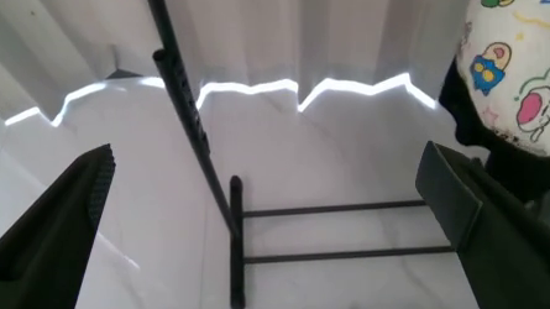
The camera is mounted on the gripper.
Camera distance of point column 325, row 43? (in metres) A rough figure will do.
1.4m

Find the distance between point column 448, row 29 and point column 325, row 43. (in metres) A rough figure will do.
0.4m

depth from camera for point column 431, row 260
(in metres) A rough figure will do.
1.2m

